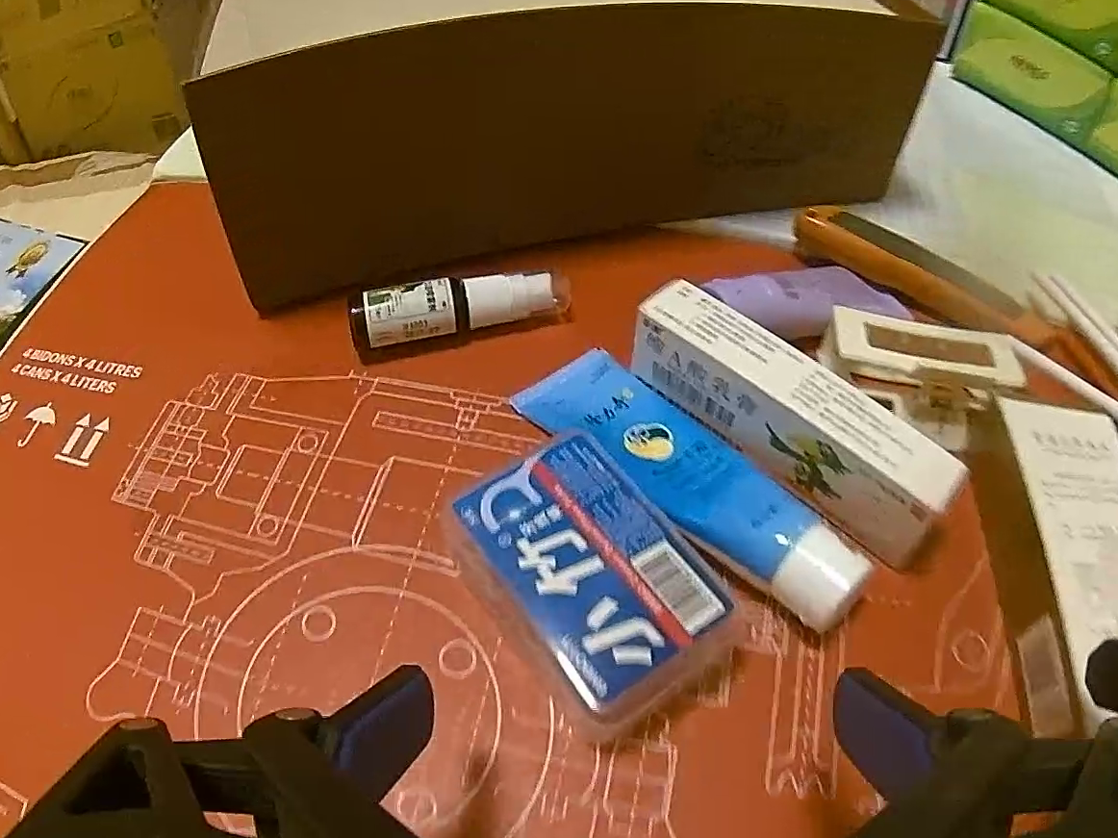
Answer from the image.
Right or left: which direction should I push the white carton near (x=815, y=431) to widen its gap from the photo's centre line? -> right
Looking at a transparency of this image from its reverse side, is the blue tube to the left or right? -> left
Turned upside down by a half turn, would the image show the white carton near (x=815, y=431) in its right half? -> no
Moving the small spray bottle near (x=388, y=318) only sideways to close the gap with the blue tube, does it go right or left? -> right
If fog creeps into the image from the bottom edge, which of the blue tube or the small spray bottle near (x=388, y=318) is swallowed first? -> the blue tube
